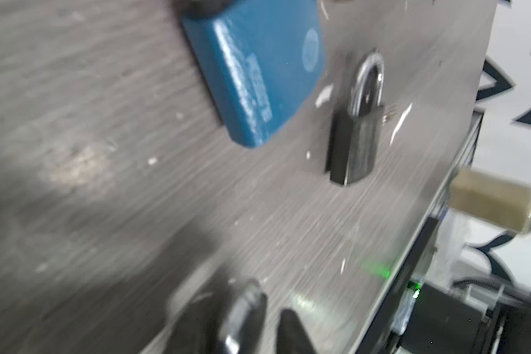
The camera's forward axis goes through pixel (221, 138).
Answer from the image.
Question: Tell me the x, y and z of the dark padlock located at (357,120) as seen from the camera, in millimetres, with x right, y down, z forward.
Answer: [49, -3, 146]

